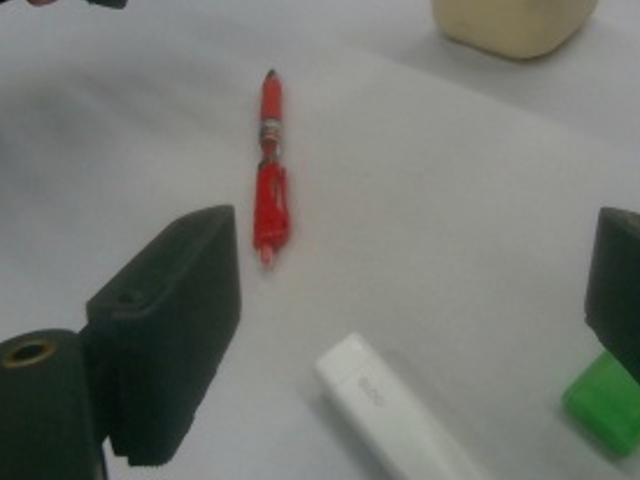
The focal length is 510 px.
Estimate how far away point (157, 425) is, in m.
0.068
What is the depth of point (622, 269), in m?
0.087
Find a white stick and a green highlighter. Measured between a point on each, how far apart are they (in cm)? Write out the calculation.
White stick: at (394, 411), depth ≈ 14.9 cm
Green highlighter: at (615, 404), depth ≈ 15.0 cm
Offset across the image ≈ 6.6 cm
Depth offset = 15.0 − 14.9 = 0.1 cm
Straight-line distance = √(offset across the image² + depth offset²) = √(6.6² + 0.1²) = 6.6 cm
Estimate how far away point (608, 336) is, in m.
0.092
